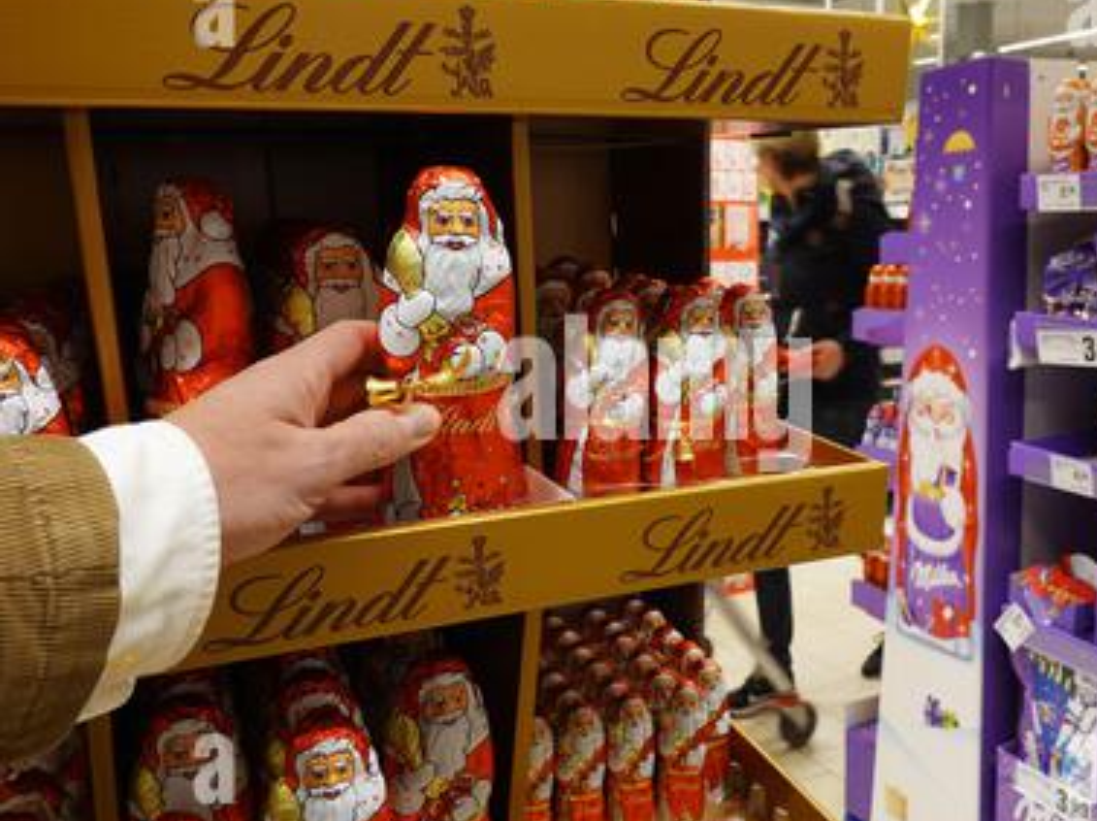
Question: Can I get the width of the chocolate santa figure @ x=452, y=339? A rough figure will do.
Answer: Approximately 7 centimeters

Question: how long the chocolate santa figure @ x=452, y=339 in real life
A rough figure will do.
Answer: Approximately 19 centimeters

